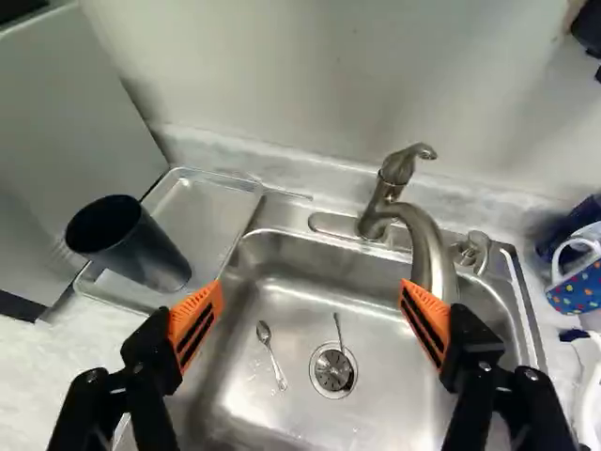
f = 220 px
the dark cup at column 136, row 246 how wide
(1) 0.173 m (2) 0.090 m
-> (2) 0.090 m
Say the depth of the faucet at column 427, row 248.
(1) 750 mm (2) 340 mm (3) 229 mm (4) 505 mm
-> (3) 229 mm
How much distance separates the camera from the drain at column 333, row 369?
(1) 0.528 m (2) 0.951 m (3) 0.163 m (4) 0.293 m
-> (1) 0.528 m
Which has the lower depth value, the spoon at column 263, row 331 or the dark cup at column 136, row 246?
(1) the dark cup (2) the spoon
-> (1) the dark cup
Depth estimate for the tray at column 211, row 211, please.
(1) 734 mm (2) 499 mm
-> (2) 499 mm
